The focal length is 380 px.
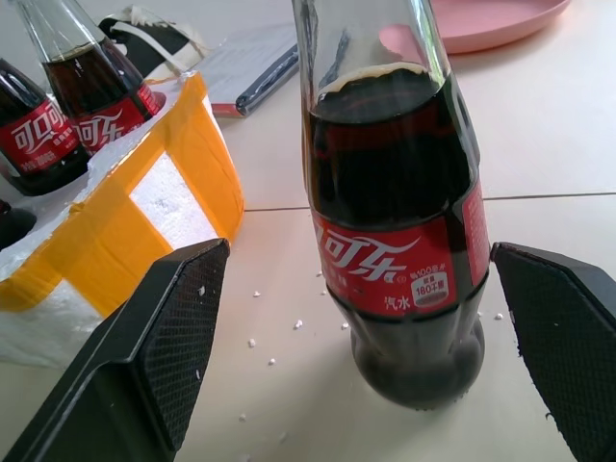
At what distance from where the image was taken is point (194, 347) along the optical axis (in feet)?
0.25

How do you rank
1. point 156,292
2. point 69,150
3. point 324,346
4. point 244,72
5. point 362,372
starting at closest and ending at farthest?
1. point 156,292
2. point 362,372
3. point 324,346
4. point 69,150
5. point 244,72

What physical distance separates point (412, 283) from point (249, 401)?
0.13 meters

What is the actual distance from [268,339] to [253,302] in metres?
0.03

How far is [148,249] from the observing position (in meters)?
0.20

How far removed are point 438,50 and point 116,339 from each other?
0.284ft

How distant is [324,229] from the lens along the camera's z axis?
0.334ft

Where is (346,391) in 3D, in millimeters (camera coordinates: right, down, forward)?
(20, 78, 184)

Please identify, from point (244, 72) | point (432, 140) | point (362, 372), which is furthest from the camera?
point (244, 72)

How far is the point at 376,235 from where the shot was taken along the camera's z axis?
9.5cm

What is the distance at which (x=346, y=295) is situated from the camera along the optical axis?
0.11 metres

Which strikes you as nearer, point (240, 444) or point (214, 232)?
point (240, 444)

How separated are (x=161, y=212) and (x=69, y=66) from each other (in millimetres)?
90

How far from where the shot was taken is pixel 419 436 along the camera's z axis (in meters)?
0.16

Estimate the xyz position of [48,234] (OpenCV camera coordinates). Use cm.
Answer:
(-10.3, 0.2, 15.2)

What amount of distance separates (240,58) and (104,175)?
0.38m

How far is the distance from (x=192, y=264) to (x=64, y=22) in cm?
19.1

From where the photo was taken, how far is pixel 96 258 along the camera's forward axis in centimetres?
17.0

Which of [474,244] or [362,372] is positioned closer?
[474,244]

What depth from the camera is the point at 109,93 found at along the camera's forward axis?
0.21 m

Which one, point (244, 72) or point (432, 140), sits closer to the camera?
point (432, 140)

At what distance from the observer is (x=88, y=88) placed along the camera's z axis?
0.674 ft

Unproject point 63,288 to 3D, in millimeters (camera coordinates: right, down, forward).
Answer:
(-100, 24, 156)
